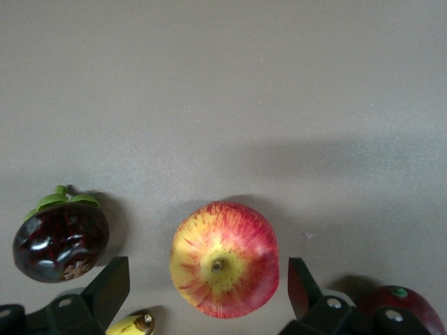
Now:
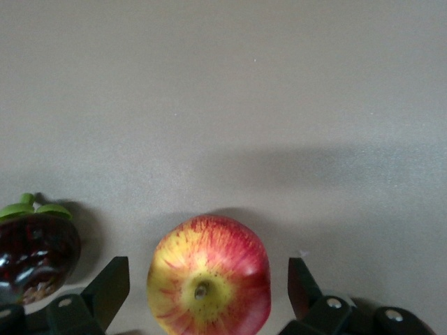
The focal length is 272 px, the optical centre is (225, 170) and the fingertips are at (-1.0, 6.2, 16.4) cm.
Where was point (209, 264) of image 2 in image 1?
[224, 242]
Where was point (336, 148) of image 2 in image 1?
[339, 138]
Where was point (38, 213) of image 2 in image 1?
[72, 202]
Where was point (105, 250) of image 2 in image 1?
[130, 234]
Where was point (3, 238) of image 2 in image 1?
[45, 223]
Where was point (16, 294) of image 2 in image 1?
[58, 271]
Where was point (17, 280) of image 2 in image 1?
[58, 259]
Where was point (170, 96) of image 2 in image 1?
[184, 94]
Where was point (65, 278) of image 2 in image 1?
[97, 259]
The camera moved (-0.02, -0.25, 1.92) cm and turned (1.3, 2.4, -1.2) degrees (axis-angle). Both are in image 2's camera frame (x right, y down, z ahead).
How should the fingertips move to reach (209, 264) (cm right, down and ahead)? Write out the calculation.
Same point in image 1: (224, 242)
Lens distortion: small
Without the rotation = (224, 242) rotated by (-1.3, -2.4, 1.2) degrees = (211, 249)
Disparity in y = 249 - 264 = -15 px
Pixels from centre = 249 - 170 = 79 px
Depth = (focal length · move down - pixels from centre · move ahead) / disparity = (272 · (-0.25) - 79 · 1.92) / (-15) = (-68 - 151.68) / (-15) = -219.68 / (-15) = 14.6 cm
Right of the camera = (x - centre x) · depth / focal length = (209 - 225) · 14.6 / 272 = -0.9 cm
Down from the camera = (y - centre y) · depth / focal length = (264 - 170) · 14.6 / 272 = 5.0 cm
From the fingertips = (right, down, depth) - fingertips = (-0.9, 5.0, 14.6) - (-1.0, 6.2, 16.4) = (0.1, -1.2, -1.8) cm
Between the fingers? maybe
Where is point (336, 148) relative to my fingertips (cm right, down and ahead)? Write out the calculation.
Same point in image 1: (339, 138)
Lens distortion: small
Without the rotation = (339, 138) rotated by (-1.3, -2.4, 1.2) degrees = (326, 147)
Disparity in x = 326 - 336 = -10 px
Pixels from centre = 326 - 225 = 101 px
Depth = (focal length · move right - pixels from centre · move ahead) / disparity = (272 · (-0.02) - 101 · 1.92) / (-10) = (-5.44 - 193.92) / (-10) = -199.36 / (-10) = 19.9 cm
Right of the camera = (x - centre x) · depth / focal length = (336 - 225) · 19.9 / 272 = 8.1 cm
Down from the camera = (y - centre y) · depth / focal length = (148 - 170) · 19.9 / 272 = -1.6 cm
From the fingertips = (right, down, depth) - fingertips = (8.1, -1.6, 19.9) - (-1.0, 6.2, 16.4) = (9.1, -7.8, 3.5) cm
Between the fingers? no
